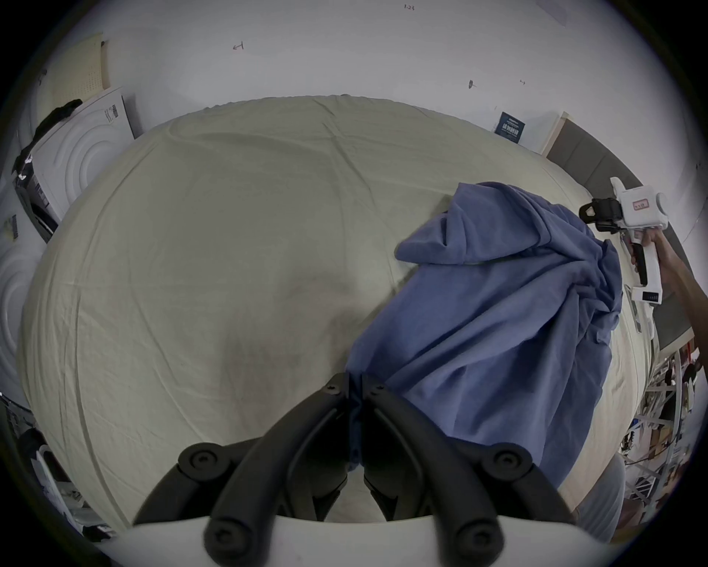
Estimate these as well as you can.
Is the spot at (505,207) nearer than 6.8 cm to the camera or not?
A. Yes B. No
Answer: B. No
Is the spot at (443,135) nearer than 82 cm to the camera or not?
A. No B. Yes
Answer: B. Yes
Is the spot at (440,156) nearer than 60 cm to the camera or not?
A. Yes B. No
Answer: A. Yes
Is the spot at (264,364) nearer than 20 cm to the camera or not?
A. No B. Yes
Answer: B. Yes
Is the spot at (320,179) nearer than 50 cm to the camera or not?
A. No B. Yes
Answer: B. Yes
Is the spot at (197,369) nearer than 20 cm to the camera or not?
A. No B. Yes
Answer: B. Yes
